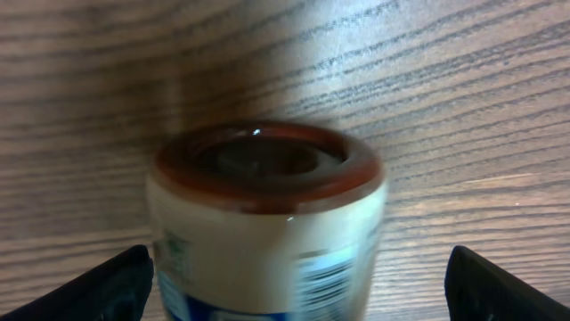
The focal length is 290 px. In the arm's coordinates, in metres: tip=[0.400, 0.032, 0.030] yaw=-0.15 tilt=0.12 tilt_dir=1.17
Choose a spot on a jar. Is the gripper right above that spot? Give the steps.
Jar: at (240, 275)
Where the gripper would land: (281, 209)
Error right in the picture ≈ -0.011 m
Error up in the picture ≈ 0.012 m (as if seen from straight overhead; perspective puts the point's pixel below the landing spot)
Picture right, in the arm's axes = (cos(yaw), sin(yaw)) = (cos(-0.15), sin(-0.15)) = (0.989, -0.149)
Picture up, in the arm's axes = (-sin(yaw), cos(yaw)) = (0.149, 0.989)
Move = error right * picture right + error up * picture up = -0.011 * (0.989, -0.149) + 0.012 * (0.149, 0.989) = (-0.009, 0.014) m
Goal = tip + move = (0.400, 0.032) + (-0.009, 0.014) = (0.391, 0.046) m
Distance to move = sqrt((-0.009)^2 + 0.014^2) = 0.017 m
Lined up (within 0.02 m)? 0.017 < 0.02, so yes
